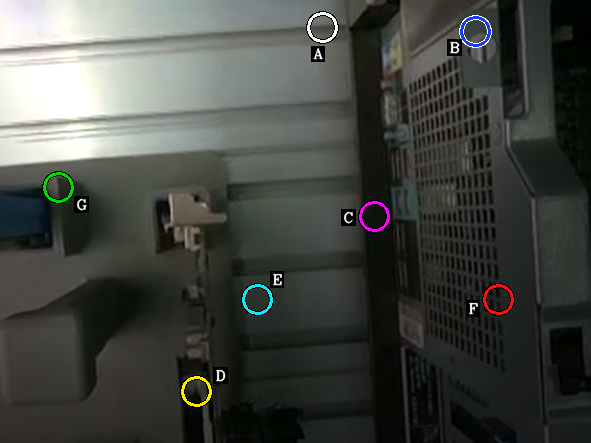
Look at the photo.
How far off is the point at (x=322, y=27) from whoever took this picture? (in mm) approx. 372mm
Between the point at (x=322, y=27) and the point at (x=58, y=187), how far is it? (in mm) approx. 159mm
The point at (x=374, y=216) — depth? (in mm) approx. 364mm
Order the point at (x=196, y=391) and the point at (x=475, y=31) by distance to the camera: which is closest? the point at (x=475, y=31)
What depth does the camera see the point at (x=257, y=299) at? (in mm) approx. 373mm
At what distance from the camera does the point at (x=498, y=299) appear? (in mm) approx. 243mm
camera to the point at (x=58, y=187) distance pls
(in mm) approx. 317mm
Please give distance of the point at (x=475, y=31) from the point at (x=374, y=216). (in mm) approx. 149mm
